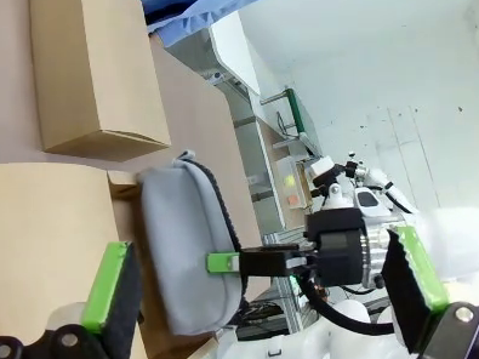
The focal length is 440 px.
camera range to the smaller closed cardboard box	47.3 centimetres
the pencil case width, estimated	10.3 centimetres
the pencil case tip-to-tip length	20.3 centimetres
